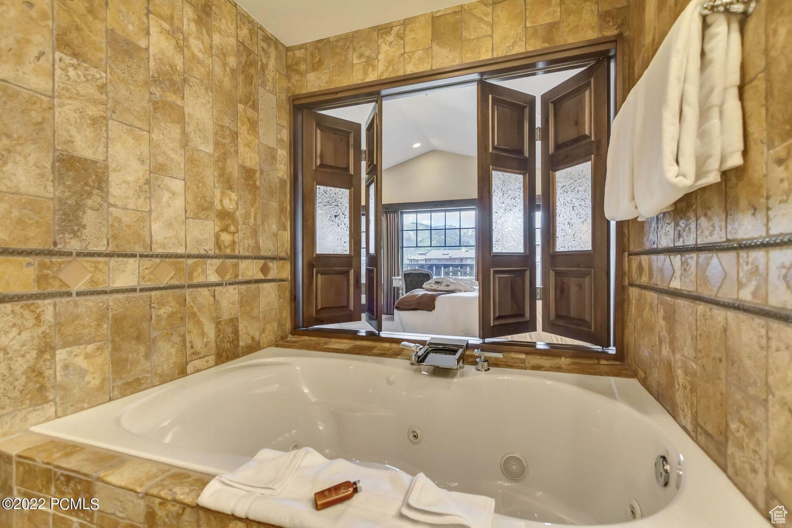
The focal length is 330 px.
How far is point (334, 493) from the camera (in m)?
0.701
